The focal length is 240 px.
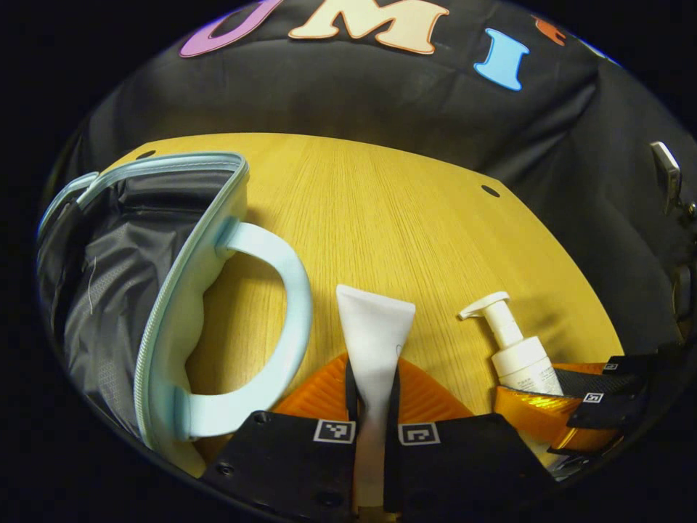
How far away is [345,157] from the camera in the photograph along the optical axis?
40.1 cm

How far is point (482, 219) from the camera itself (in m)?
0.331

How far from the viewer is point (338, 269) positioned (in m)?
0.194

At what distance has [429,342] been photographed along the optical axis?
157 millimetres

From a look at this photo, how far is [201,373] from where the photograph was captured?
10.5cm

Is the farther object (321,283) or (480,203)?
(480,203)

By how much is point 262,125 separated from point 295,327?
0.604 m

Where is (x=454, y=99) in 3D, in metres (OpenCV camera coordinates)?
(0.249, -0.478, 0.409)

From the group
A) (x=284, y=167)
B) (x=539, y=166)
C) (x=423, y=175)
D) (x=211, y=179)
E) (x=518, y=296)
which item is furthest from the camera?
(x=539, y=166)

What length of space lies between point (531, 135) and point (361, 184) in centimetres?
65.3

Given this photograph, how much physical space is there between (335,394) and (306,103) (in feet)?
2.014

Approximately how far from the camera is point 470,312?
0.174m

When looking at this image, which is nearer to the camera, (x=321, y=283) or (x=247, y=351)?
(x=247, y=351)

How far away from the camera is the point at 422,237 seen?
25.4 centimetres

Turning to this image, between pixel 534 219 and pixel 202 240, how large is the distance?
61.7cm

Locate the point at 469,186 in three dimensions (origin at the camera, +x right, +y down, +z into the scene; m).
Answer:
(0.263, -0.193, 0.440)

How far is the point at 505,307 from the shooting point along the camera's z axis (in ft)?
0.512

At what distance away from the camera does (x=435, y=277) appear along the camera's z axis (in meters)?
0.210

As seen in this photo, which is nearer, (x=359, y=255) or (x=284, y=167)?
(x=359, y=255)

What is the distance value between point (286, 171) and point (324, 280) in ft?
0.755

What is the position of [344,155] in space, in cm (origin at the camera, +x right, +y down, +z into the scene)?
(-1.4, -23.4, 40.8)

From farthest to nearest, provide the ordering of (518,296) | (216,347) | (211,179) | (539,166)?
(539,166) > (518,296) > (211,179) > (216,347)

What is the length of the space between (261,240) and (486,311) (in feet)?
0.589
